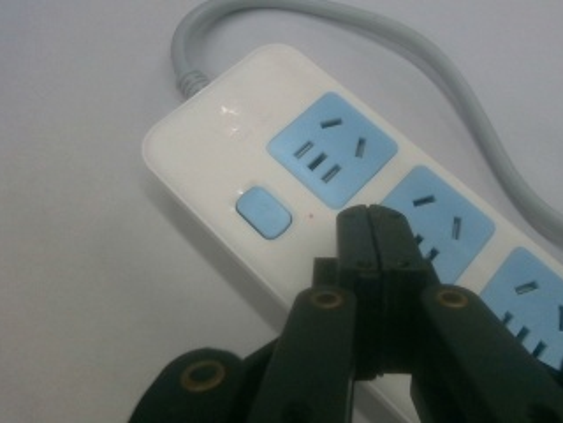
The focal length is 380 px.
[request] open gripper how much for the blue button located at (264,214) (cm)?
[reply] Maybe 1.2cm.
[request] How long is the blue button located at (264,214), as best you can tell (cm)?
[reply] I'd guess 1.8cm.
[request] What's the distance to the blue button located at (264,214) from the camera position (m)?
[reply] 0.122m or so.
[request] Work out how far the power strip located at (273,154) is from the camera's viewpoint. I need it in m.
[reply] 0.129m or so.
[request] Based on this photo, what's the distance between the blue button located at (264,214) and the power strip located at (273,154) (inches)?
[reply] Roughly 0.8in.
